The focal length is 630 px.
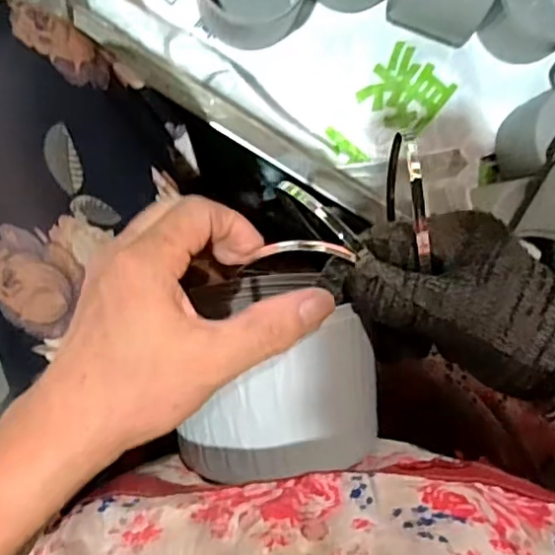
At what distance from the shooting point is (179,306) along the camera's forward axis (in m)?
0.256

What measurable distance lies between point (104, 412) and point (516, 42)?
64.2cm

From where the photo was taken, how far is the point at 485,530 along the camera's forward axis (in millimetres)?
202

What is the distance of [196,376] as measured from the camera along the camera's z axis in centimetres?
24.8

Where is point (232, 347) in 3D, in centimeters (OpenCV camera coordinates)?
(-1.8, 2.8, 25.0)

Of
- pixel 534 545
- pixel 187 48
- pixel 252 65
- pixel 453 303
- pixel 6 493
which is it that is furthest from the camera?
pixel 252 65

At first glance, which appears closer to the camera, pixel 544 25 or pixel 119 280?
pixel 119 280

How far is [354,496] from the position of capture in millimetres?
235

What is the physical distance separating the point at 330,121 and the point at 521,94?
214mm

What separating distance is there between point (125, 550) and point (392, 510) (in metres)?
0.096

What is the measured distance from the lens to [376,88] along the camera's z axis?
0.683m

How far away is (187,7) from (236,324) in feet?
1.649

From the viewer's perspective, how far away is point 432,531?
0.640 ft

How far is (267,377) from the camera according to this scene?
0.272 m

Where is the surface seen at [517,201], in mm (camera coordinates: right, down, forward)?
(223, -69, 596)

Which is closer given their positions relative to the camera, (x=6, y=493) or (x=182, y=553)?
(x=182, y=553)

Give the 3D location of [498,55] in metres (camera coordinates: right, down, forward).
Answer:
(0.239, -0.238, 0.707)

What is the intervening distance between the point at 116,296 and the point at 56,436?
5.9 centimetres

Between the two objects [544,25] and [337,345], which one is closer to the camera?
[337,345]

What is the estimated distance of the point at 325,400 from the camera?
28.0cm

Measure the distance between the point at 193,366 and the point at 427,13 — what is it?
497 mm

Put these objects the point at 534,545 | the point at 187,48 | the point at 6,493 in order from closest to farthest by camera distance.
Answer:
the point at 534,545 → the point at 6,493 → the point at 187,48

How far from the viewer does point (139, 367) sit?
0.243 meters
